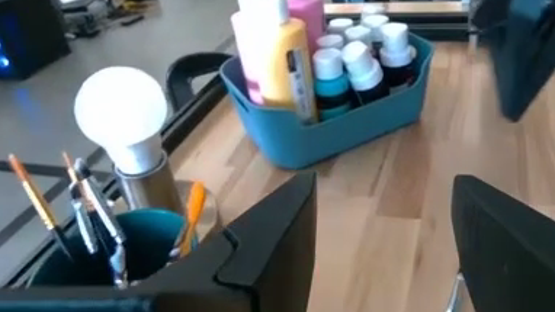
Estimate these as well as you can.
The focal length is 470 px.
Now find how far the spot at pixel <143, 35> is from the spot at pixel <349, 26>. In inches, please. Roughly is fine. It comes to 136 inches.
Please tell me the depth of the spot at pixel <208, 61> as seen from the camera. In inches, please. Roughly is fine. Somewhere near 25 inches.
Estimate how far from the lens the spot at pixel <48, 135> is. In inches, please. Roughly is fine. Around 101 inches.
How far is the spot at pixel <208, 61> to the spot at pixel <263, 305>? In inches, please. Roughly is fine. I'd say 24 inches.
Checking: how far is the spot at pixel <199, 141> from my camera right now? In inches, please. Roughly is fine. It's about 21 inches away.
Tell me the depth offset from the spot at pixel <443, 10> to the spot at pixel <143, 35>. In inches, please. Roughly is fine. 116 inches farther.
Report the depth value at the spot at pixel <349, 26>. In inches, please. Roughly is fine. I'd say 19 inches.
